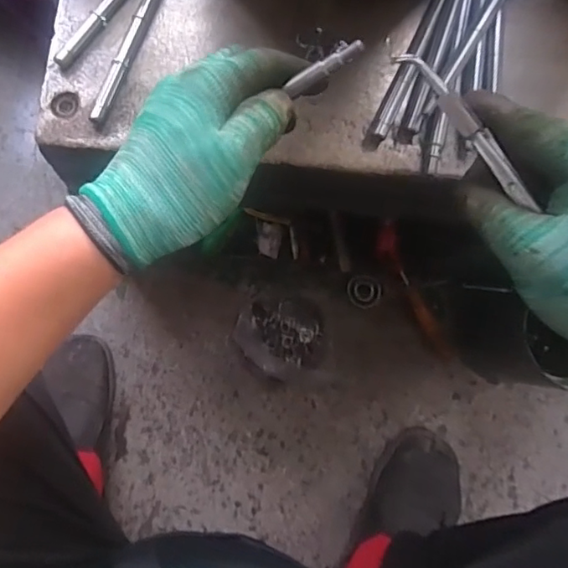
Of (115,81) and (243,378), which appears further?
(243,378)

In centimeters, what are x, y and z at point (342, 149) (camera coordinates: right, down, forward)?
(4.1, -10.0, 40.7)

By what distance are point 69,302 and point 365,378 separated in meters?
0.611

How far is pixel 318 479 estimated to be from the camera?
823 millimetres

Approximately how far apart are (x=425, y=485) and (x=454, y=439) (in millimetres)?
98

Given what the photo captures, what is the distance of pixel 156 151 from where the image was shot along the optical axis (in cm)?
27.2

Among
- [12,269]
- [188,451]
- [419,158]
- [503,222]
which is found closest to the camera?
[12,269]

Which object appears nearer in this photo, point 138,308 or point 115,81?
point 115,81

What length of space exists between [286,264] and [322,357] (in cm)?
13.7

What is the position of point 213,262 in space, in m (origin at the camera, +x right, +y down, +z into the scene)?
(-0.106, -0.034, 0.806)

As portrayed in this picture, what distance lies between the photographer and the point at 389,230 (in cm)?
80.8

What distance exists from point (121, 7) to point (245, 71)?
0.580ft

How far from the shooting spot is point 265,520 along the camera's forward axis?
0.799 meters

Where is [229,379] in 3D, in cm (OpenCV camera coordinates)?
(-8.3, 12.9, 81.2)

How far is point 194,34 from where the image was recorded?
39.8 cm

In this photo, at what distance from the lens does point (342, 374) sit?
0.834m

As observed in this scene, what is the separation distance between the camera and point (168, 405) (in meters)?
0.793

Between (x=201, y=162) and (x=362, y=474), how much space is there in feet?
2.165

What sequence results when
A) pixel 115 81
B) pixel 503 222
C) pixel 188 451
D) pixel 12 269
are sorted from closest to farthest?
pixel 12 269, pixel 503 222, pixel 115 81, pixel 188 451

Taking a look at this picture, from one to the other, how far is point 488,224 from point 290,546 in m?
0.627

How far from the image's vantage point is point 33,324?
27.5 centimetres

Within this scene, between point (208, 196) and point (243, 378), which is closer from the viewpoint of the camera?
point (208, 196)

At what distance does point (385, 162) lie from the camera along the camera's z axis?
413 mm
